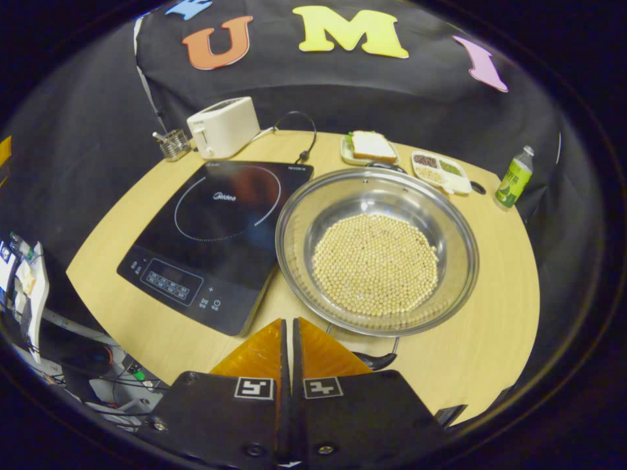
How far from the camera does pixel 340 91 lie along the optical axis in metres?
0.55

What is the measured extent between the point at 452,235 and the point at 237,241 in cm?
32.2

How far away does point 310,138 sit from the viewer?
59.5 cm

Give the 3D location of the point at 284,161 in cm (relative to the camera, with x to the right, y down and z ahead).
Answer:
(-7.0, -21.3, 50.3)

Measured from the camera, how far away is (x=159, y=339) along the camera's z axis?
0.691ft

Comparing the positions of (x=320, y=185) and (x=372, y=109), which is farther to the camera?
(x=372, y=109)

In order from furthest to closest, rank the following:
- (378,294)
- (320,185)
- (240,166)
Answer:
(240,166) → (320,185) → (378,294)

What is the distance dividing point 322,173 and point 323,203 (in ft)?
0.58

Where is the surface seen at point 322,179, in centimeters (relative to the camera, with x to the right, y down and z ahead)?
(1.5, -9.7, 31.7)

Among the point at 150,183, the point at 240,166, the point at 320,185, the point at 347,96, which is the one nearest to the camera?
the point at 320,185

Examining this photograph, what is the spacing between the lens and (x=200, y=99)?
583 millimetres

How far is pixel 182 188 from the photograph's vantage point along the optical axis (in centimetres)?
34.7

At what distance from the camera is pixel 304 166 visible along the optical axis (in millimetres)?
391

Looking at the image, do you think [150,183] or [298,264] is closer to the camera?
[298,264]

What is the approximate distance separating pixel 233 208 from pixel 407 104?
2.223ft

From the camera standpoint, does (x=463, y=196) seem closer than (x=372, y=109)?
Yes

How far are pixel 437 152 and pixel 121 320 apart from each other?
3.424 ft

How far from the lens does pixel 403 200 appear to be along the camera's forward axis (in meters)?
0.33

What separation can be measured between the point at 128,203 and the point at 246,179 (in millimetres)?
388

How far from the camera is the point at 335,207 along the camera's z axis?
0.33 m

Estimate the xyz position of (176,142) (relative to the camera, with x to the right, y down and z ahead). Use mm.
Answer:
(-423, -344, 503)

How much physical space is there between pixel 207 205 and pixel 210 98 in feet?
2.15

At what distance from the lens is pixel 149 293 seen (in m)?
0.20
